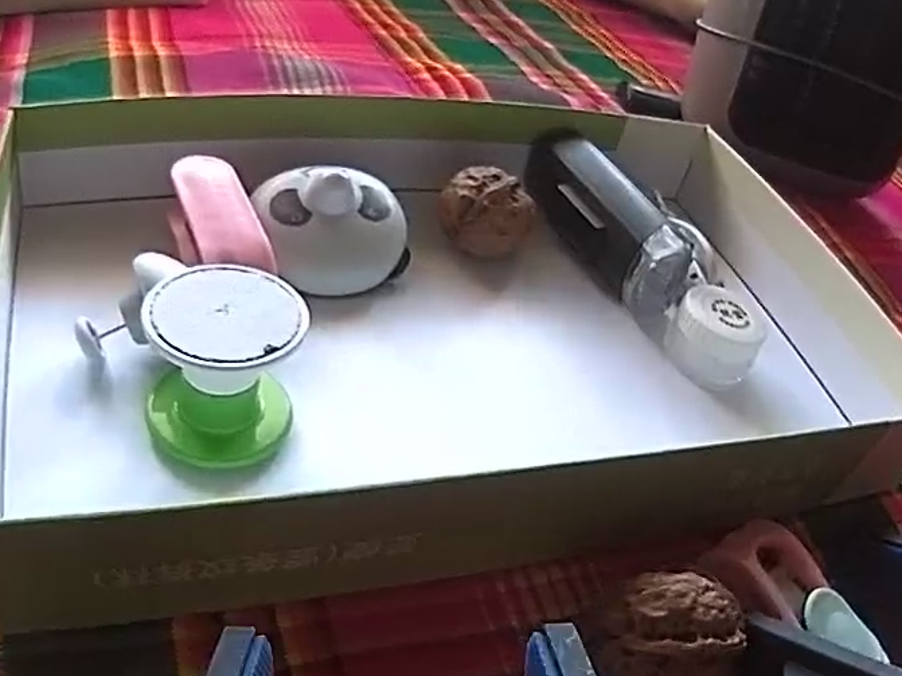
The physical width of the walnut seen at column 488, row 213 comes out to 1.1 in.
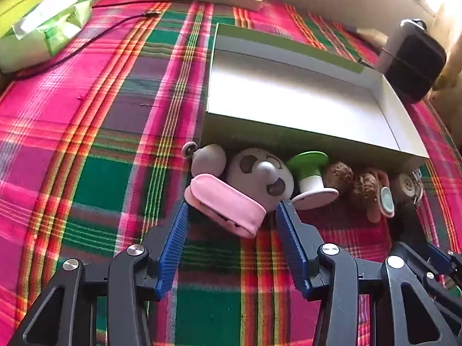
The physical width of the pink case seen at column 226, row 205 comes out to 0.9 in.
